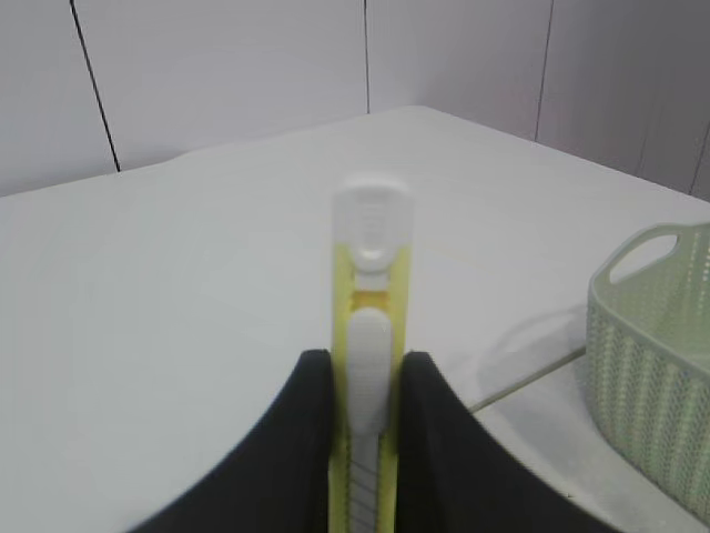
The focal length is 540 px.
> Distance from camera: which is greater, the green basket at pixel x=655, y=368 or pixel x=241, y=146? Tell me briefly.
Pixel x=241, y=146 lies farther out.
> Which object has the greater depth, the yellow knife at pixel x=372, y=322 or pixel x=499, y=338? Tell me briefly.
It would be pixel x=499, y=338.
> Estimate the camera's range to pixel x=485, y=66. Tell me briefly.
I'd say 100.2 cm.
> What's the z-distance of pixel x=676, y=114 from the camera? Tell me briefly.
Close to 138.2 cm.
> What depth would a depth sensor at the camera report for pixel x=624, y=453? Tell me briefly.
Around 29.4 cm.
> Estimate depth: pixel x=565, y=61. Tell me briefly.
I'd estimate 110.8 cm.
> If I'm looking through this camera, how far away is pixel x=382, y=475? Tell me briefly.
About 11.2 cm from the camera.
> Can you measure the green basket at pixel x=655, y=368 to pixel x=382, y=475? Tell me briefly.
That's roughly 18.6 cm.
